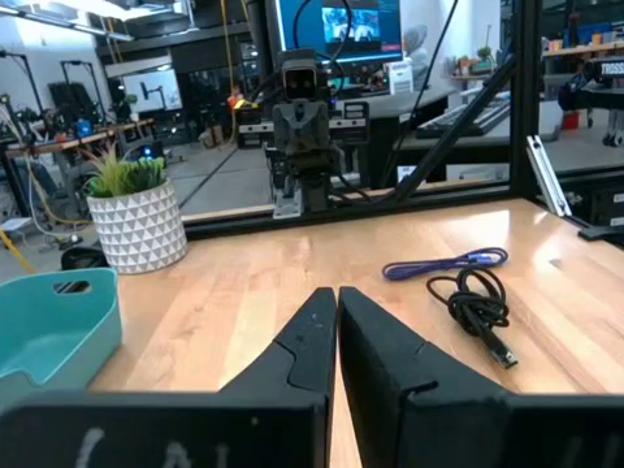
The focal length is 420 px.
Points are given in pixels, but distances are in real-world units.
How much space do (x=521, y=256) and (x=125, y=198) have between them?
21.37 inches

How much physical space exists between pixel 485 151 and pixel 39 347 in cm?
89.3

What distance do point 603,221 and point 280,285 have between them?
1.981ft

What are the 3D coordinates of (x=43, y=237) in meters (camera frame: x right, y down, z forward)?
(-2.643, 0.033, 4.017)

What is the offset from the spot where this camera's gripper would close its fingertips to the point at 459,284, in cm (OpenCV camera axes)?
(14.8, 3.2, 33.6)

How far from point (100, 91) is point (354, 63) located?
520.0cm

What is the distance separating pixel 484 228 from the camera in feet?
2.089

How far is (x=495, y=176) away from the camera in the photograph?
826mm

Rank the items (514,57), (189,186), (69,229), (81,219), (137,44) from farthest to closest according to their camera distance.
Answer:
(137,44) > (189,186) > (81,219) > (69,229) > (514,57)

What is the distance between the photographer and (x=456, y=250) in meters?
0.578

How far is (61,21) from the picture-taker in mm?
5066

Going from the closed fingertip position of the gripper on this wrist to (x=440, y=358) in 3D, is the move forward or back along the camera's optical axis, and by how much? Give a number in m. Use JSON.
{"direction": "back", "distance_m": 0.041}

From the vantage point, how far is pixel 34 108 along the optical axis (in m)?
4.728

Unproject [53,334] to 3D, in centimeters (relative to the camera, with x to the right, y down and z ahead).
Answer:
(-29.8, 11.6, 47.0)

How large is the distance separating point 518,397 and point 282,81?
1.960 feet

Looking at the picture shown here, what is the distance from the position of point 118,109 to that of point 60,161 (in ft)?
4.973

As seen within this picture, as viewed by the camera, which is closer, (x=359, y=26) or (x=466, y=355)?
(x=466, y=355)

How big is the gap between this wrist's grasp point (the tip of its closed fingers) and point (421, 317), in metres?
0.344

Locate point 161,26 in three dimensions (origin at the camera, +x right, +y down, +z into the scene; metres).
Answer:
(-1.974, -2.721, 5.449)

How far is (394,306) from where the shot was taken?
461 millimetres

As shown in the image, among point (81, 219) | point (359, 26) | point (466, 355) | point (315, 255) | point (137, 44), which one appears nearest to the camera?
point (466, 355)

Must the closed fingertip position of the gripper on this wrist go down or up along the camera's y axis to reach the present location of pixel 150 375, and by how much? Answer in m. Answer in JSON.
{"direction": "down", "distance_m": 0.115}

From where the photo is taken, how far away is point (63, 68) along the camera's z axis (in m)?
5.036

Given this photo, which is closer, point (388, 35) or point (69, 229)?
point (388, 35)

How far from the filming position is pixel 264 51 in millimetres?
800

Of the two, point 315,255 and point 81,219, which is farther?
point 81,219

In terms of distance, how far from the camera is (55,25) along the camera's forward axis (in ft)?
16.327
